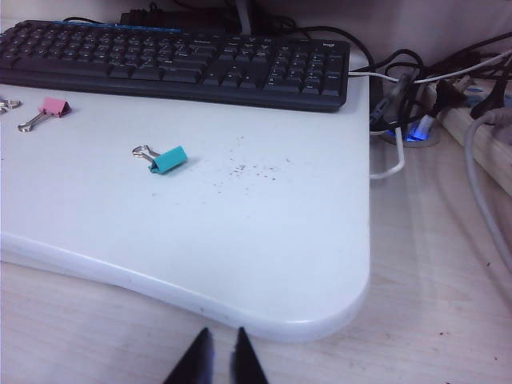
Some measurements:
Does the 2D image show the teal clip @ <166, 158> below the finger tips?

Nope

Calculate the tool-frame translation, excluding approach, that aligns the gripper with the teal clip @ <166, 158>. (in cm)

Left: 6.5 centimeters; down: 4.1 centimeters

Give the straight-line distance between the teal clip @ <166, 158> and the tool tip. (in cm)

Roughly 19.8 centimeters

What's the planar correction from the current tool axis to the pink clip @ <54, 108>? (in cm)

Left: 19.2 centimeters; down: 3.3 centimeters

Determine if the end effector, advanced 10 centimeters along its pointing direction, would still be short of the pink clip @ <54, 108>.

Yep

